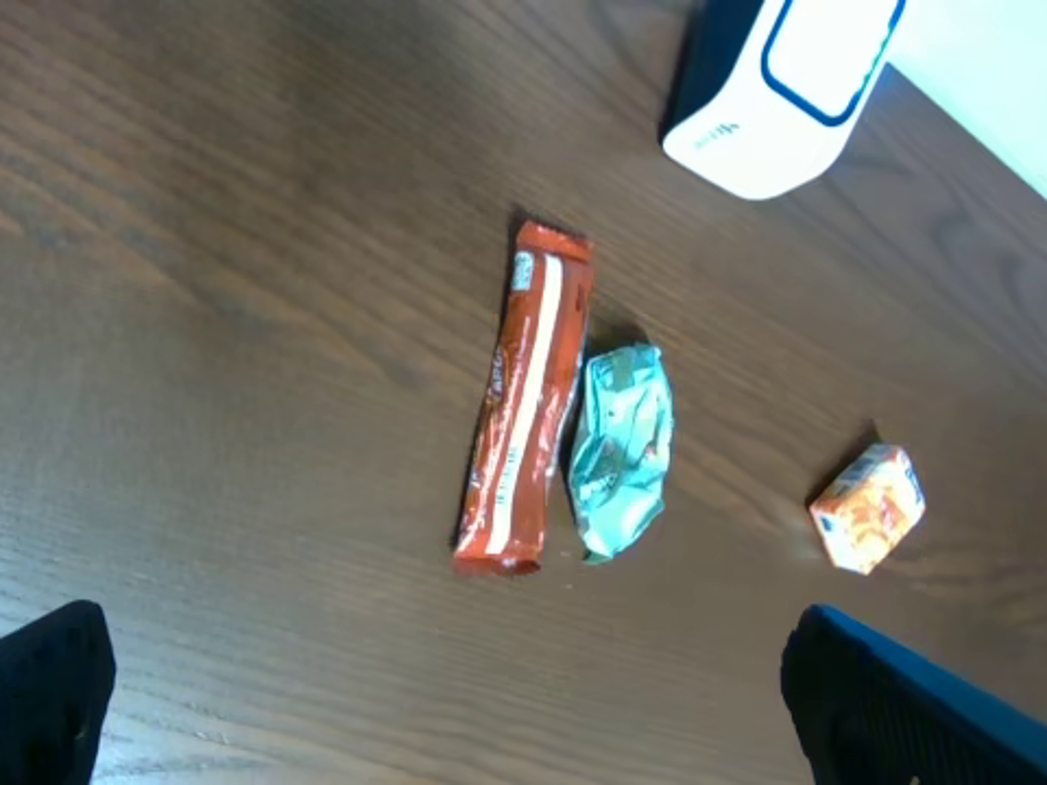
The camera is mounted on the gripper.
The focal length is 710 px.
Suppose someone mistakenly exchanged the positions of the white barcode scanner and the teal packet at <620, 461>. Would the teal packet at <620, 461> end up on the left or right of the white barcode scanner from this camera's view? Format: JSON
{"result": "right"}
Is the left half of the image free of the white barcode scanner? Format: JSON
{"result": "yes"}
